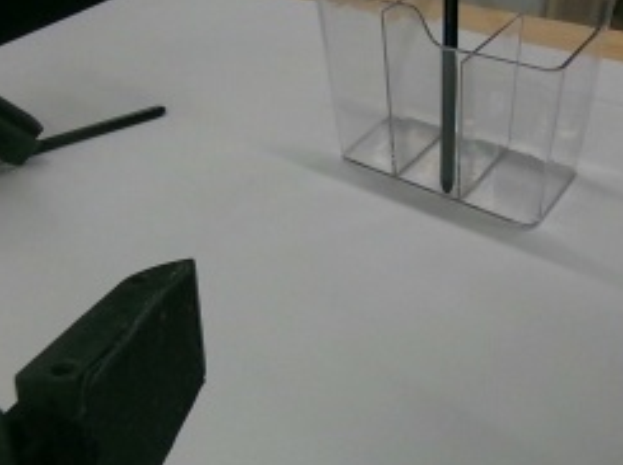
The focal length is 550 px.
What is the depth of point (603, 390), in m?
0.210
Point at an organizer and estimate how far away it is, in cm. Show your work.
Pixel: (535, 13)
Edges: (325, 48), (588, 107)
Span in pixels = √((588 − 325)² + (107 − 48)²) = 270 px
True span ≈ 13.2 cm
Depth = focal length × true span ÷ span in pixels = 550 × 13.2 ÷ 270 = 26.9 cm
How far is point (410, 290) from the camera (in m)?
0.254
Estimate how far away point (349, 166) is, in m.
0.328
